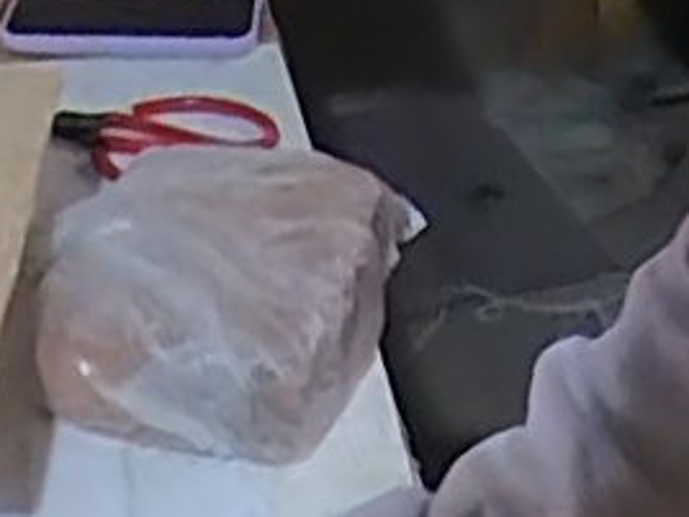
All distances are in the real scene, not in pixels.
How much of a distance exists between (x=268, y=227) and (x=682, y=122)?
63.01 inches

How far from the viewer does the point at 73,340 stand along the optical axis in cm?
59.3

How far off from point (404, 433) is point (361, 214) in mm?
102

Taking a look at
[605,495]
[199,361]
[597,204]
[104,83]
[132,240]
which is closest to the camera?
[605,495]

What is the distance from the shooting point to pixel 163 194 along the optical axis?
0.67 metres

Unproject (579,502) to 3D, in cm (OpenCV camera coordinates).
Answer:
(6.3, 6.6, 41.3)

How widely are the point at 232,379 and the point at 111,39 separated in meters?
0.36

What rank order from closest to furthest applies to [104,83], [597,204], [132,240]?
1. [132,240]
2. [104,83]
3. [597,204]

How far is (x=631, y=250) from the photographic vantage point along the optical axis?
6.837 feet

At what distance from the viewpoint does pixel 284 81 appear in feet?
2.96

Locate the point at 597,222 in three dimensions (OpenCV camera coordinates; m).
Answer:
(0.343, -0.048, 2.091)

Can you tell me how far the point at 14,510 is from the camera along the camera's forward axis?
1.899 feet

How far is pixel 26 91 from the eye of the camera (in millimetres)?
726

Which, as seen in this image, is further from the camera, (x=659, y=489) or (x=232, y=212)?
(x=232, y=212)

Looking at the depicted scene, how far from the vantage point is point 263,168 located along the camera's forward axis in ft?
2.28

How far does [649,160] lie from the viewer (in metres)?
2.16

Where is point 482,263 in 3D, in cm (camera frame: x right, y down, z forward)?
(17.9, 0.7, 199.6)

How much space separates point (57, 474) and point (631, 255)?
1572 mm

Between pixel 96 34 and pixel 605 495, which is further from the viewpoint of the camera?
pixel 96 34

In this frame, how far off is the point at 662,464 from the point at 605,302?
5.320 ft

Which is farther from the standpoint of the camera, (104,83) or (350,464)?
(104,83)

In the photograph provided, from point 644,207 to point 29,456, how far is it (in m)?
1.60

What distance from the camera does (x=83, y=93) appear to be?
837mm
